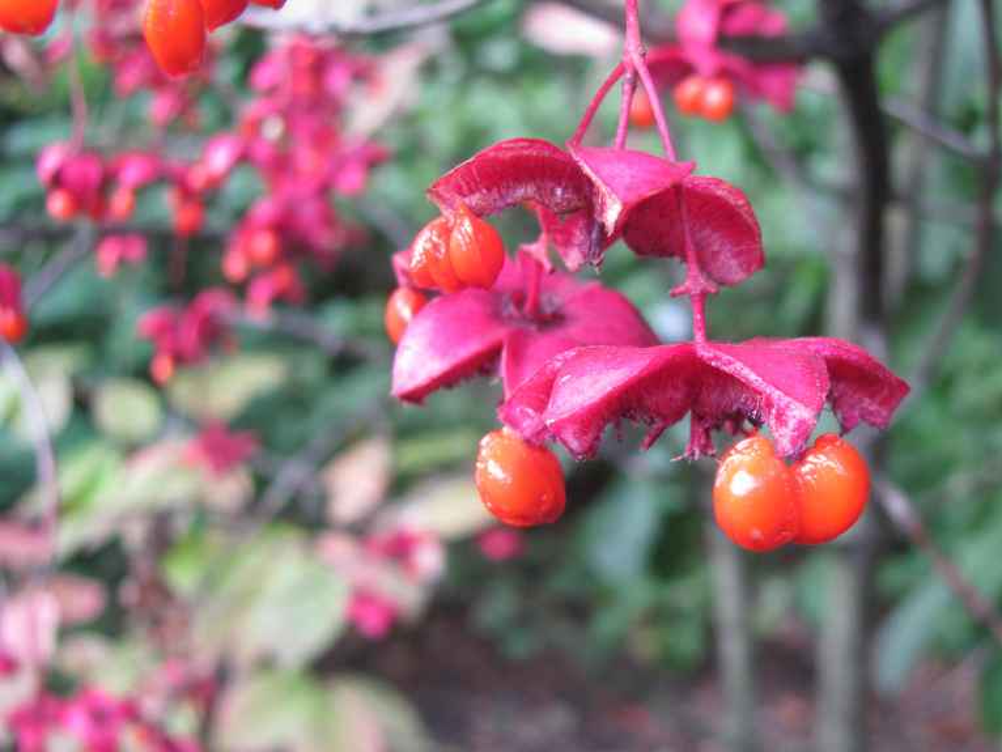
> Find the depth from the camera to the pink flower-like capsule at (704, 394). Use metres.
0.091m from the camera.
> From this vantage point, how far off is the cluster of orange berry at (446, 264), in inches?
The depth is 3.6in.
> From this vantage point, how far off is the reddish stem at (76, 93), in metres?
Somewhere near 0.135m.
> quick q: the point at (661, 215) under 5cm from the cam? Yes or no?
No.
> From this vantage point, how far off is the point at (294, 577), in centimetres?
Somewhere near 19.9cm.
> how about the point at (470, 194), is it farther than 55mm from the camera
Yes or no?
Yes.
